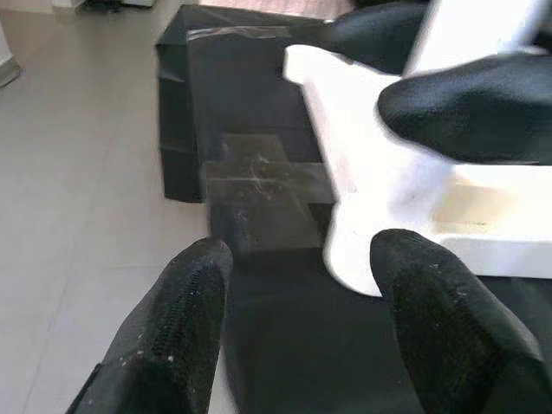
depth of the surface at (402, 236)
about 93mm
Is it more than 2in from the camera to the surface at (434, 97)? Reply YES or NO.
YES
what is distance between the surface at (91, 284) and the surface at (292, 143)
about 853mm
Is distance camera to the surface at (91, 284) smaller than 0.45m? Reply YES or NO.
NO
